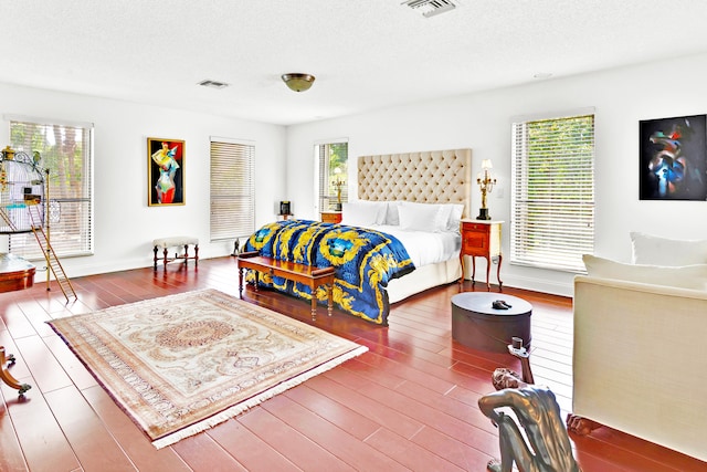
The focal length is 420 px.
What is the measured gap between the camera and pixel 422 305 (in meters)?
4.50

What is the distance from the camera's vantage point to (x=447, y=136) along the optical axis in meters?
5.89

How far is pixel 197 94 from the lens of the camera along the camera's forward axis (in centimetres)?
567

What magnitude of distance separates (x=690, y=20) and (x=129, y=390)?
15.6ft

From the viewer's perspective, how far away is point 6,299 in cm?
456

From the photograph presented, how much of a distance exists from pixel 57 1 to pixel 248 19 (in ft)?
4.20

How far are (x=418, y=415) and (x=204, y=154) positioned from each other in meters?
6.17

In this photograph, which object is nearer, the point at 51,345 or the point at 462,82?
the point at 51,345

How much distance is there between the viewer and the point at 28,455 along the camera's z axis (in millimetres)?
1916

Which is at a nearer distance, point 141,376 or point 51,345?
point 141,376

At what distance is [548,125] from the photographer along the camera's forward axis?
5000mm

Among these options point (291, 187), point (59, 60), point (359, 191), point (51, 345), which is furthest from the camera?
point (291, 187)

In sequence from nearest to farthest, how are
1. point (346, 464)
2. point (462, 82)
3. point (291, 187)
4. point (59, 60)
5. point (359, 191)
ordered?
point (346, 464) → point (59, 60) → point (462, 82) → point (359, 191) → point (291, 187)

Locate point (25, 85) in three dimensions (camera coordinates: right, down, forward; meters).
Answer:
(-4.07, -1.87, 5.22)

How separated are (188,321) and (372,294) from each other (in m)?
1.71

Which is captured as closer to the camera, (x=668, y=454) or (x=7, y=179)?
(x=668, y=454)

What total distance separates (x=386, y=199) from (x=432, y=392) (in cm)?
431

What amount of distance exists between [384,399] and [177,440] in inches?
44.6

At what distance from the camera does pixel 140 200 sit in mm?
6453

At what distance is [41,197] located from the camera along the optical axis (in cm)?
484

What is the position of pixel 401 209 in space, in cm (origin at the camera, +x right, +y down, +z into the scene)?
(67, -37, 581)

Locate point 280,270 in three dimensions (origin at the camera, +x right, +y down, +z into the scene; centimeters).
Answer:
(-72, 34, 414)

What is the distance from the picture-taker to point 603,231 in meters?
4.67
